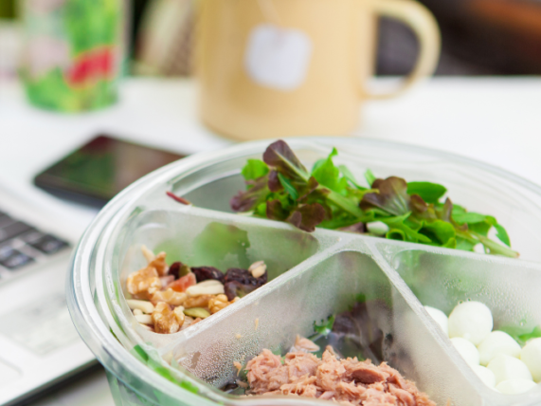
Can you measure the smartphone seen at (100, 170) to the tea bag tag seen at (278, 56) in centimetres? Number only. 11.9
check: width of the tea bag tag seen at (278, 56) < 8.5 cm? yes
How far into the scene is the smartphone seen at (100, 170), counting from the camera in centimetres? Number only. 61.5
In this picture, how far from the camera is the tea bag tag seen at (278, 56) in centimetres? Number only. 62.5
